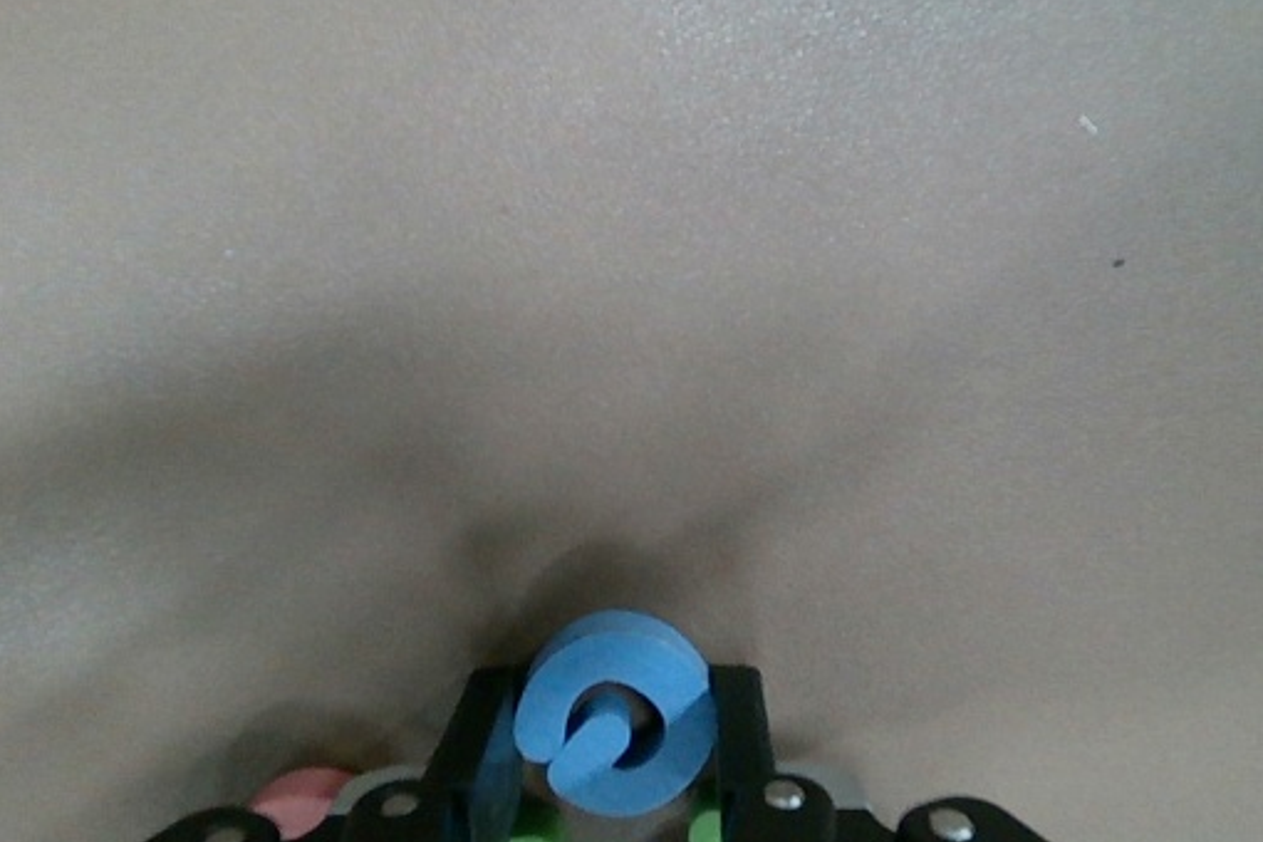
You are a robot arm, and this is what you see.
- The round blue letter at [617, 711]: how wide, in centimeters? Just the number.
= 3.2
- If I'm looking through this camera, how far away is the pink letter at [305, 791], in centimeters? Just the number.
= 15.5
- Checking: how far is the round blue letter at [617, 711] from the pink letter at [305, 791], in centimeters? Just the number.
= 5.4
